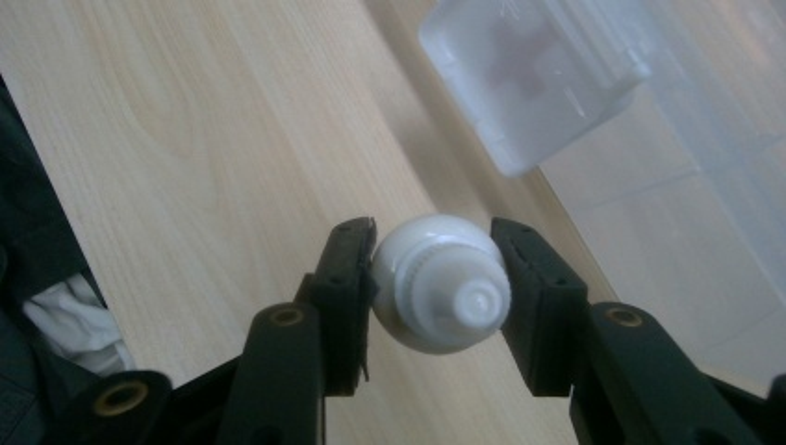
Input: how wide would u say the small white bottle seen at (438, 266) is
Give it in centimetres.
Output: Probably around 2.6 cm.
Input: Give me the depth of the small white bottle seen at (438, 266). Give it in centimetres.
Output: Approximately 7.7 cm.
